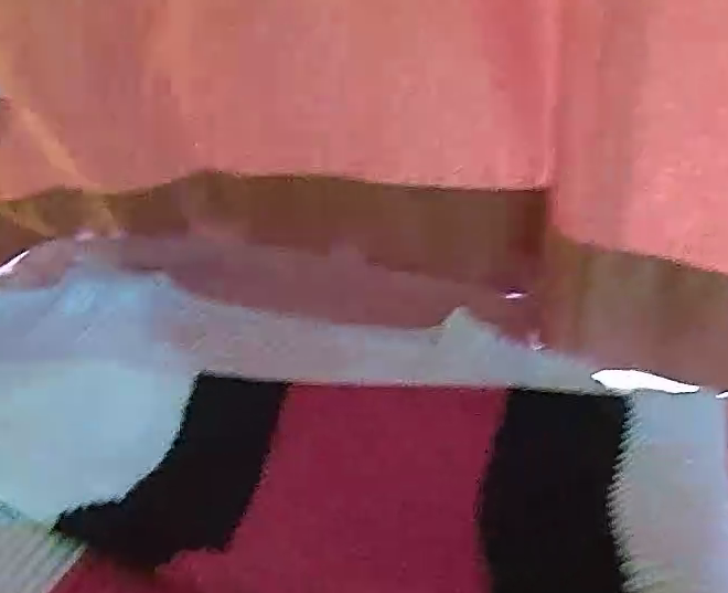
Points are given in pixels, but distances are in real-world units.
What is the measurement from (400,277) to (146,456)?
0.619 feet

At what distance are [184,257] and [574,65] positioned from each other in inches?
10.53

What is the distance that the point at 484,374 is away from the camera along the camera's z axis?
322 mm

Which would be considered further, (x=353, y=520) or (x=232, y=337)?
(x=232, y=337)

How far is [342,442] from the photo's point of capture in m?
0.28

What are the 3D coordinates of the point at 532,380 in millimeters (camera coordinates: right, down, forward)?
(80, 38, 315)

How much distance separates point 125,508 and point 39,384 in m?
0.12

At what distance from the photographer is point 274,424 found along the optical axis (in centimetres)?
29.7

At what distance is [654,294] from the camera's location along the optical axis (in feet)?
1.00

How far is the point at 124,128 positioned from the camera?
0.39 metres

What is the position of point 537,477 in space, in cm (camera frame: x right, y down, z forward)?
(6.9, 7.0, 25.6)

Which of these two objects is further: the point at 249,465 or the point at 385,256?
the point at 385,256

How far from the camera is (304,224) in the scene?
1.311ft

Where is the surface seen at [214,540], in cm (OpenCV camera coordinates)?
(-5.6, 8.9, 23.7)

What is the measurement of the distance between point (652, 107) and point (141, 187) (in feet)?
0.96

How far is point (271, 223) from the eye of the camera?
40.5 centimetres

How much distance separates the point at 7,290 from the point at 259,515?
0.993 ft

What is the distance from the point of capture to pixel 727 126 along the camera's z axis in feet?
0.86

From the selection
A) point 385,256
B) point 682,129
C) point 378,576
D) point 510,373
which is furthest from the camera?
point 385,256

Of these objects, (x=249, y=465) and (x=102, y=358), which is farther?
(x=102, y=358)

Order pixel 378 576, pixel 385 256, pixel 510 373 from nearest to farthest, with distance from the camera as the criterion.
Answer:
pixel 378 576, pixel 510 373, pixel 385 256

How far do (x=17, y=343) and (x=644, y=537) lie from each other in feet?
1.18

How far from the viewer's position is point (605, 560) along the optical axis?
0.21 metres
